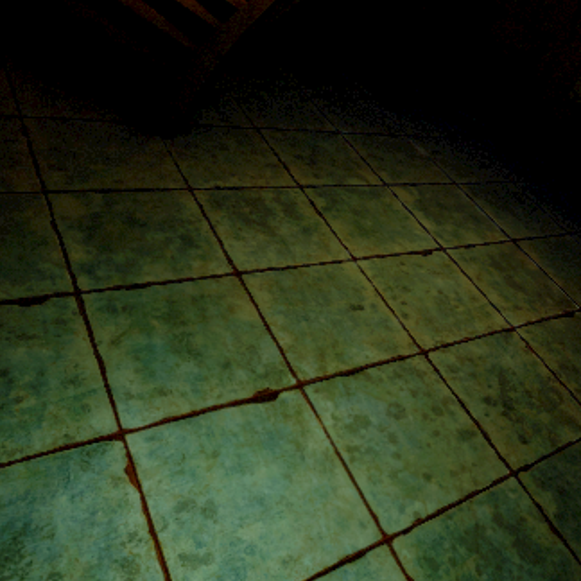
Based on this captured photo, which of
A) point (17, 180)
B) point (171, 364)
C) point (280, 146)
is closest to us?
point (171, 364)

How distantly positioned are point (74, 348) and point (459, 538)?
2.57m

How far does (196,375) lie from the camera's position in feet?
12.6

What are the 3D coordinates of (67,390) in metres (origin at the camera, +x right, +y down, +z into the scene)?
(-1.21, 0.54, 3.56)

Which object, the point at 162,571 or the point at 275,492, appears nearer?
the point at 162,571

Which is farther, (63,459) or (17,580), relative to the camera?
(63,459)

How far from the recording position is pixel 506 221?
6.52 metres

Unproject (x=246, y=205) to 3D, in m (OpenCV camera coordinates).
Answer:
(-0.36, -0.79, 5.34)

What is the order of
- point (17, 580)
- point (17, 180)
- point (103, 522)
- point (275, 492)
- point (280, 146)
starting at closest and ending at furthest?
point (17, 580) < point (103, 522) < point (275, 492) < point (17, 180) < point (280, 146)

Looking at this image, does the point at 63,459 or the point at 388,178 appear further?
the point at 388,178

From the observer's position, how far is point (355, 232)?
18.0 ft

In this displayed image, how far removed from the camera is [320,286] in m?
4.77

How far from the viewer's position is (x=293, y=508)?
3328 millimetres

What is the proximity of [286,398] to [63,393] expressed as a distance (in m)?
1.27

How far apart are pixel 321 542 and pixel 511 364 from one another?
2.32 meters

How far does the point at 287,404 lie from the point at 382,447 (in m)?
0.68

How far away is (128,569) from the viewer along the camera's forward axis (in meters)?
2.95

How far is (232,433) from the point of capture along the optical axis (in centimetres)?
359

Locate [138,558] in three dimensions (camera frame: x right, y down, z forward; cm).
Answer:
(-68, 125, 299)

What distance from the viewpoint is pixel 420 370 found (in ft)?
14.2

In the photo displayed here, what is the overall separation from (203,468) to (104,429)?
577 mm

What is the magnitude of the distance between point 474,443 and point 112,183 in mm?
3554

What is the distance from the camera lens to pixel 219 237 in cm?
490
